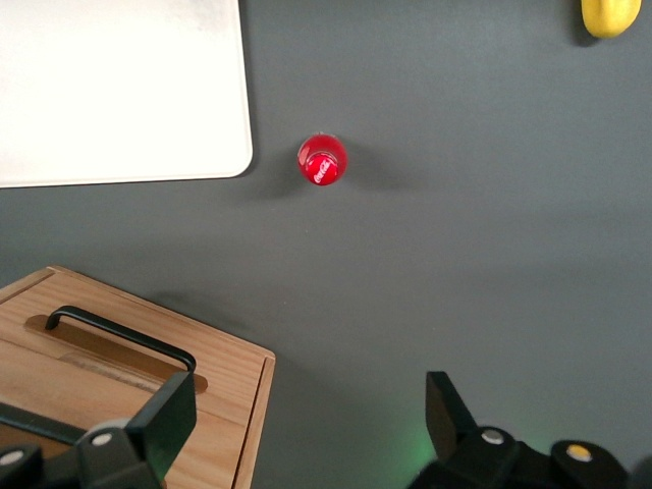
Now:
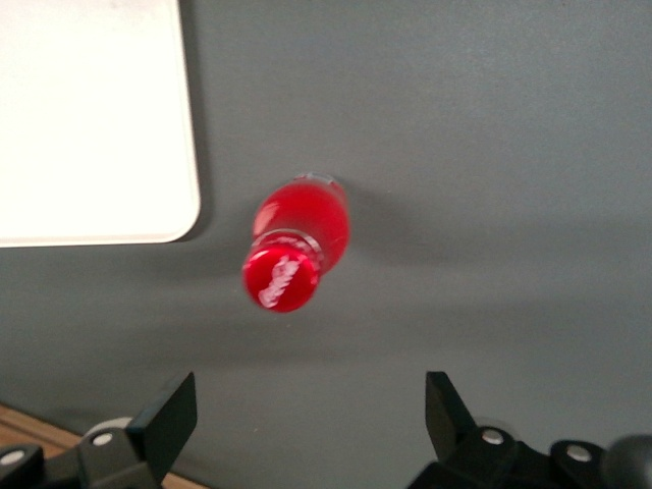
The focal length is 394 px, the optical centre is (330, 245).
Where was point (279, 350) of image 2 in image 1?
[301, 248]
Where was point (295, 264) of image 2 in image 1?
[328, 163]
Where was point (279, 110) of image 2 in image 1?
[301, 93]
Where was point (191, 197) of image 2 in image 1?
[246, 145]
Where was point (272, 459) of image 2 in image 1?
[296, 323]
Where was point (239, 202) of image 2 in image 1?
[276, 151]
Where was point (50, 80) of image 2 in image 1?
[158, 75]
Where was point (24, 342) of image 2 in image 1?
[135, 246]
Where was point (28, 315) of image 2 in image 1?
[138, 227]
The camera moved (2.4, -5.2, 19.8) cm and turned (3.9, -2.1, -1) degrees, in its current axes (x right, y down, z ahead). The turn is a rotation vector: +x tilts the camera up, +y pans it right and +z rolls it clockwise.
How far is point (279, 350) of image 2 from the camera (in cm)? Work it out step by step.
Match in image 1: (301, 248)
Lens distortion: small
Without the rotation = (301, 248) rotated by (-3.9, 2.1, 1) degrees = (315, 274)
Parallax in y = 274 − 350 = -76 px
Pixels from centre = 274 − 245 = 29 px
Depth = (focal length × move down − pixels from centre × move ahead) / parallax = (394 × (-5.2) − 29 × 19.8) / (-76) = (-2048.8 − 574.2) / (-76) = -2623 / (-76) = 34.5 cm
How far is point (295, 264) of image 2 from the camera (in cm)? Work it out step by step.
Match in image 1: (328, 163)
Lens distortion: small
Without the rotation = (328, 163) rotated by (-3.9, 2.1, 1) degrees = (344, 191)
Parallax in y = 191 − 264 = -73 px
Pixels from centre = 191 − 245 = -54 px
Depth = (focal length × move down − pixels from centre × move ahead) / parallax = (394 × (-5.2) − (-54) × 19.8) / (-73) = (-2048.8 − (-1069.2)) / (-73) = -979.6 / (-73) = 13.4 cm
